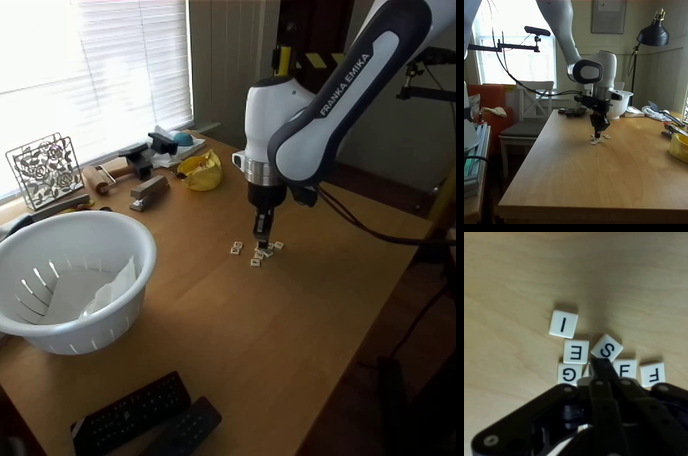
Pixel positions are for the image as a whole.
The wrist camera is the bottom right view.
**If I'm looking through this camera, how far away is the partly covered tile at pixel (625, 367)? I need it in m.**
Its depth is about 0.182 m.

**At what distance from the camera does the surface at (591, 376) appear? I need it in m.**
It's about 0.154 m away.

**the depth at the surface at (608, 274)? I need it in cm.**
Close to 16.4 cm.

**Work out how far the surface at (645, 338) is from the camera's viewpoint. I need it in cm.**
About 18.1 cm from the camera.

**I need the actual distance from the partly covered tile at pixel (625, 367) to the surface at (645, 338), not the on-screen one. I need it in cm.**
approx 2.7 cm

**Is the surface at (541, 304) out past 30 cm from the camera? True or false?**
false

